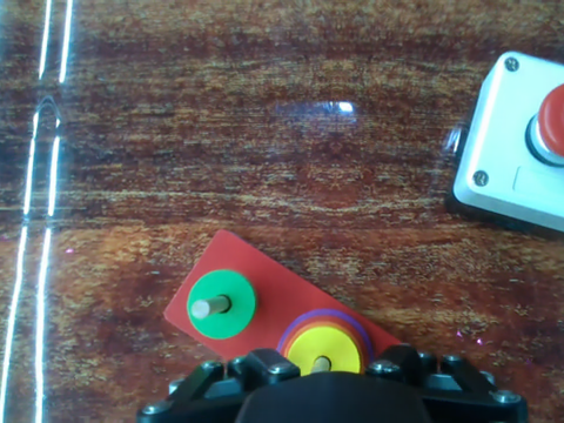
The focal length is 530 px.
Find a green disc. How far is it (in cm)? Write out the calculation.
Position in the image: (222, 282)
Edges: (197, 328), (246, 279)
Span in pixels = sqrt((246 - 197)**2 + (328 - 279)**2) = 69 px
Physical span ~ 3.3 cm
Depth = focal length * physical span / span in pixels = 530 * 3.3 / 69 = 25.3 cm
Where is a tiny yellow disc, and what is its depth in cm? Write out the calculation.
Position in the image: (323, 341)
Edges: (288, 351), (357, 348)
Span in pixels = sqrt((357 - 288)**2 + (351 - 348)**2) = 69 px
Physical span ~ 3.4 cm
Depth = focal length * physical span / span in pixels = 530 * 3.4 / 69 = 26.1 cm
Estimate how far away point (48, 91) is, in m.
0.324
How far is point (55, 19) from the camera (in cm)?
33.1
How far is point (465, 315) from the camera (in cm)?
29.9
